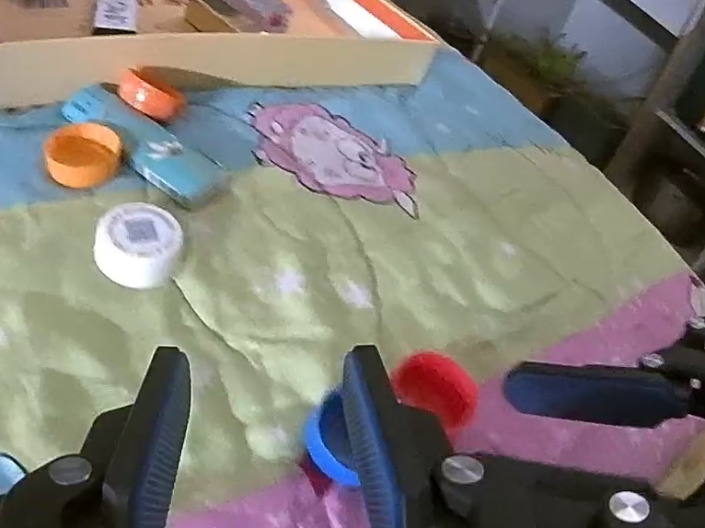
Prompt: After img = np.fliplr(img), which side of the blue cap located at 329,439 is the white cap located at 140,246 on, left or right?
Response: right

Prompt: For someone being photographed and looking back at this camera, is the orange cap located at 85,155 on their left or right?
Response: right

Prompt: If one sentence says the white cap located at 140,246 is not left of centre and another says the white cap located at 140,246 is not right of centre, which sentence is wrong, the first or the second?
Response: the first

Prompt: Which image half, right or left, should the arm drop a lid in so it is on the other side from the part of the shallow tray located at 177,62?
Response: right

